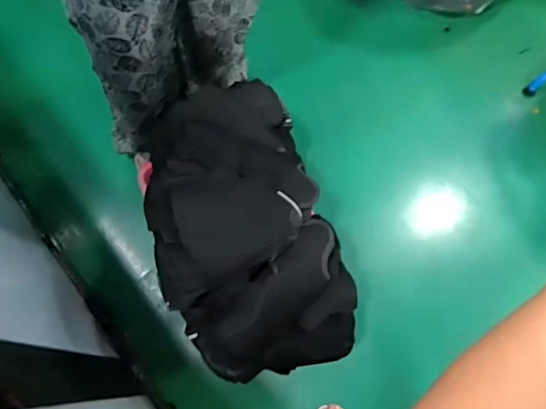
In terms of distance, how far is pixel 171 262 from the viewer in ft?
2.774

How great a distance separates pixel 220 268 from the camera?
34.85 inches

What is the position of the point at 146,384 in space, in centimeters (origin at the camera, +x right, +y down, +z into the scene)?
(-31.0, 44.0, 124.0)

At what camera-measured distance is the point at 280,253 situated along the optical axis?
91.6cm

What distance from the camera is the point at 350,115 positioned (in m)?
1.492

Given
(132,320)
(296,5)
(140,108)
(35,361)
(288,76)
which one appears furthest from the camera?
(296,5)

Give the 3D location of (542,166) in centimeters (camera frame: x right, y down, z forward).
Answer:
(73.9, -10.3, 141.0)

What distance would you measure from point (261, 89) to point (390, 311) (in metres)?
0.706

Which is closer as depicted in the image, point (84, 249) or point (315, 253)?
point (315, 253)

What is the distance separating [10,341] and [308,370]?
0.767 meters

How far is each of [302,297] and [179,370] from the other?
1.607ft

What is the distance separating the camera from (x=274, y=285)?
3.033ft

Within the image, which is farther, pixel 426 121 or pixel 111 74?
pixel 426 121

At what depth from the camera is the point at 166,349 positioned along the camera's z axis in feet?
4.173

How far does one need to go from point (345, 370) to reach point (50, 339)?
2.495ft

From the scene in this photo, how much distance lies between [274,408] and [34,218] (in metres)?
0.815

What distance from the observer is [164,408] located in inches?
48.85

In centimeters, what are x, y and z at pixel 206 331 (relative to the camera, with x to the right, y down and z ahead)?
(-11.9, 22.8, 91.4)

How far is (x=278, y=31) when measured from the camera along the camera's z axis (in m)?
1.739

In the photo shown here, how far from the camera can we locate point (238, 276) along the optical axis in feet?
2.945

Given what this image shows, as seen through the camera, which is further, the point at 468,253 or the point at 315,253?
the point at 468,253

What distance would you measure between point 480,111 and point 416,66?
0.227 meters

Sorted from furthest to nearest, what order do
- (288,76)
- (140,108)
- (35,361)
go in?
1. (288,76)
2. (140,108)
3. (35,361)
